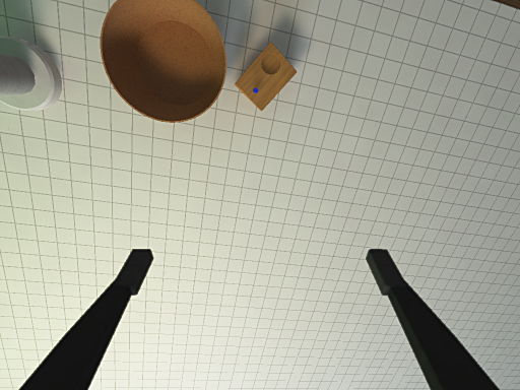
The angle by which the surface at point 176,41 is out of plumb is 90°.
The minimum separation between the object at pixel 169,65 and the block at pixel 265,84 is 1.5cm.
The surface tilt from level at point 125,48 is 66°.
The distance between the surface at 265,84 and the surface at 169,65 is 14.3cm.
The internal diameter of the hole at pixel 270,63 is 2.6cm.
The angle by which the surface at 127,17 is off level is 75°.
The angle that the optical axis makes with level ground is 67°.
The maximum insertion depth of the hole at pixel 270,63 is 0.5cm.
